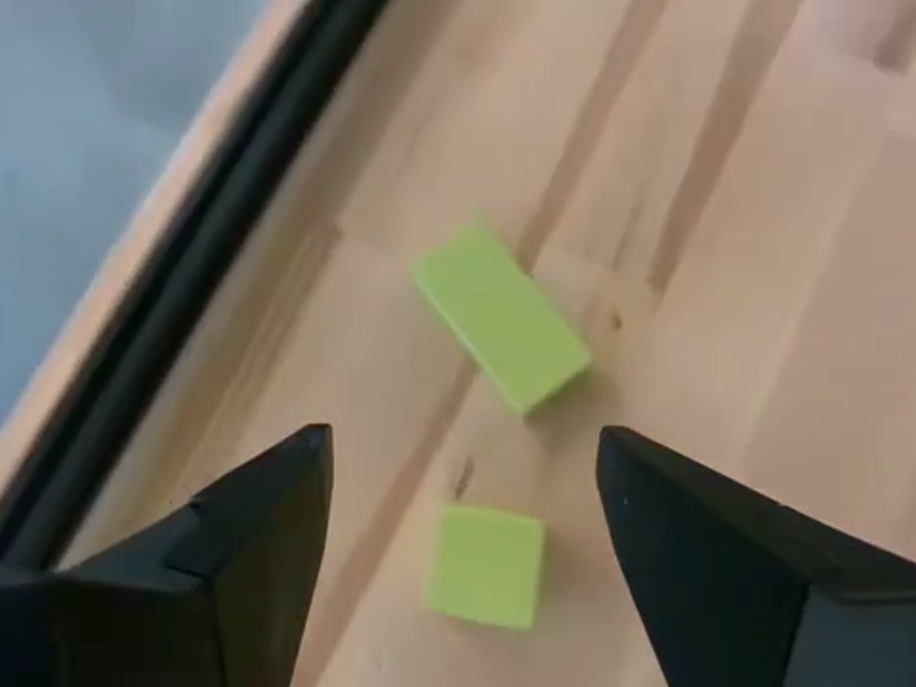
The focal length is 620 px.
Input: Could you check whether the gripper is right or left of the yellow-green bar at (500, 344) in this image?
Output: left
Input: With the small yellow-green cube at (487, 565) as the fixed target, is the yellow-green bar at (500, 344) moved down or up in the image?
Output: down
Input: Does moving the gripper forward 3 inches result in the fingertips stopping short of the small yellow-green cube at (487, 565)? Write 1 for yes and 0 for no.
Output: 0
